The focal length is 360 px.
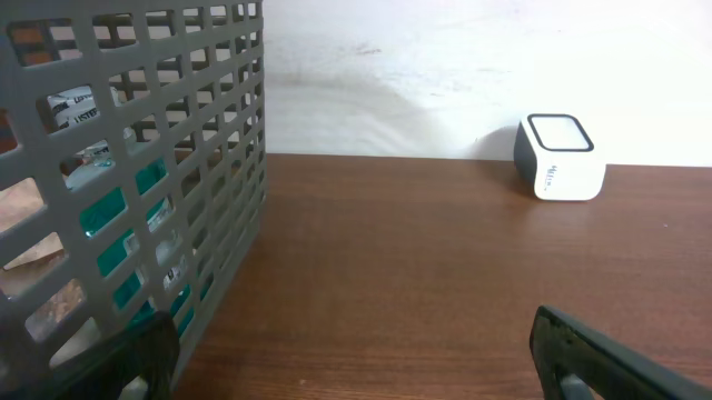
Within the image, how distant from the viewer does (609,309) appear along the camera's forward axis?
12.70 inches

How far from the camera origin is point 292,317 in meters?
0.317

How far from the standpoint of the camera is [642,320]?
0.311 metres

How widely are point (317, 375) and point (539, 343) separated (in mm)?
214

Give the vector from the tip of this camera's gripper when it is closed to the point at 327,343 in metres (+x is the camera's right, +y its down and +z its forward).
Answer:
(-0.023, 0.083, 0.197)

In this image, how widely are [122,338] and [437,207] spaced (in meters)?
0.432

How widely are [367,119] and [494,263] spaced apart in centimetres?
33.7

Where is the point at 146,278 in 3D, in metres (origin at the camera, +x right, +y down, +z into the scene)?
(-0.113, 0.042, 0.193)

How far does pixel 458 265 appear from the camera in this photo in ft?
1.241

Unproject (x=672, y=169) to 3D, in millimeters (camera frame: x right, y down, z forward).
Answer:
(511, -51, 579)

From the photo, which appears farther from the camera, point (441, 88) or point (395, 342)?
point (441, 88)

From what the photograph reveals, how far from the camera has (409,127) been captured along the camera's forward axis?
0.614m

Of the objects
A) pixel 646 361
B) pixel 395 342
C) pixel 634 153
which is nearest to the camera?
pixel 646 361

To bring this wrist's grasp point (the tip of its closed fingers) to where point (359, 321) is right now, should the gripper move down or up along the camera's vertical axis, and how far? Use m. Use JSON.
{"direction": "down", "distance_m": 0.071}

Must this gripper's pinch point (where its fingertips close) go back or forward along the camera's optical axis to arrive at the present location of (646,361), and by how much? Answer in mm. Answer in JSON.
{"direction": "back", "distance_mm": 30}

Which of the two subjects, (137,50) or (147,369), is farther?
(137,50)

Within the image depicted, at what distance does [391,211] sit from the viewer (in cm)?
47.0

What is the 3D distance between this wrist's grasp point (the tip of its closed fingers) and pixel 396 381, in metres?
0.197

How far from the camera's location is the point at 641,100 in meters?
0.555

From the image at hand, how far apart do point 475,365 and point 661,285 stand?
0.735ft

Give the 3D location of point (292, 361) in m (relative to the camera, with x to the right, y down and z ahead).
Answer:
(-0.050, 0.125, 0.278)

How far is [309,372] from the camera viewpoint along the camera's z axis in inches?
10.62

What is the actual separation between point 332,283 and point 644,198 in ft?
1.496

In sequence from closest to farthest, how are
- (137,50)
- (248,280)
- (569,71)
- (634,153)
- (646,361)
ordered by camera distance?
1. (646,361)
2. (137,50)
3. (248,280)
4. (569,71)
5. (634,153)

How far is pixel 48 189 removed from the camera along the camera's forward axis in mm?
128

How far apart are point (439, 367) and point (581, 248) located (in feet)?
0.779

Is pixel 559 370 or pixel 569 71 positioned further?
pixel 569 71
